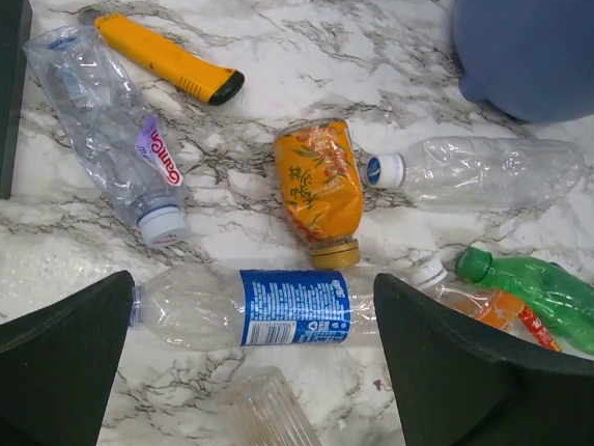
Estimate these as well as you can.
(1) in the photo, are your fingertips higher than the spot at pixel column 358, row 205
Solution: No.
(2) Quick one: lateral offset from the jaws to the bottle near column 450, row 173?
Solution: Close to 0.17 m to the right.
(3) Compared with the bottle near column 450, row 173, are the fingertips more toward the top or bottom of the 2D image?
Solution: The fingertips are nearer the bottom of the 2D image than the bottle near column 450, row 173.
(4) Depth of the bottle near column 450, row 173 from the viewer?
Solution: It's 0.36 m away.
